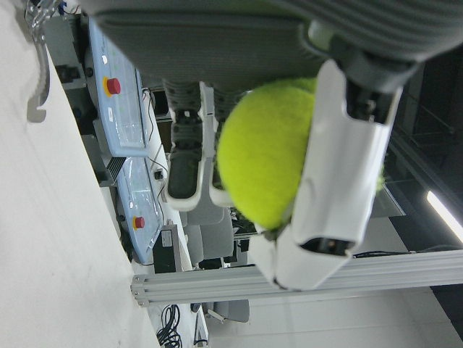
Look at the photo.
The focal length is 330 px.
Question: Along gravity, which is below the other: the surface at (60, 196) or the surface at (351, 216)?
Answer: It's the surface at (60, 196).

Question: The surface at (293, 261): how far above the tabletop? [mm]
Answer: Its height is 278 mm.

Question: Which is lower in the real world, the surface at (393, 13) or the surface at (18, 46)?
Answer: It's the surface at (18, 46).

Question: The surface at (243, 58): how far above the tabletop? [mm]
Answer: It's 269 mm up.

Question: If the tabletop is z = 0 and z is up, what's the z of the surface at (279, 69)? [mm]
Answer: Its height is 279 mm.

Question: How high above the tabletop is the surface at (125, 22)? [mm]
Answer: Its height is 242 mm.

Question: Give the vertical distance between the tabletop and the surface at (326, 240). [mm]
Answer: Its height is 287 mm.

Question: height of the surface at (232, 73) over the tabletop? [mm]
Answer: It's 266 mm up.

